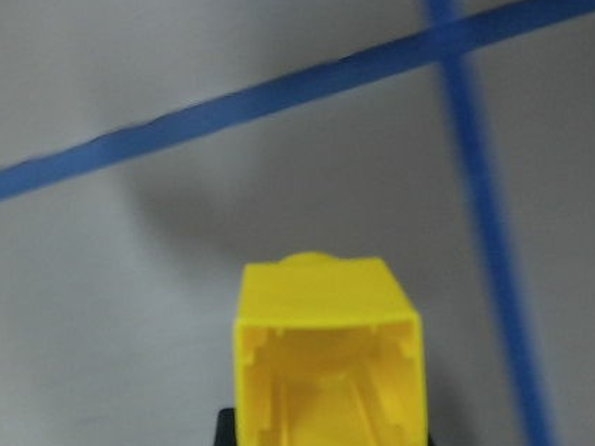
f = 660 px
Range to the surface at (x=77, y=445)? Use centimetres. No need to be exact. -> 23
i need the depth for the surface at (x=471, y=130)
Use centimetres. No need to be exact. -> 21
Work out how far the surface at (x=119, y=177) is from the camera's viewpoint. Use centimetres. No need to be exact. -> 21
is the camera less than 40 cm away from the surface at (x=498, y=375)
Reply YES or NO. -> YES
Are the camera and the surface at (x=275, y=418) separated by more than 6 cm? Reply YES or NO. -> YES
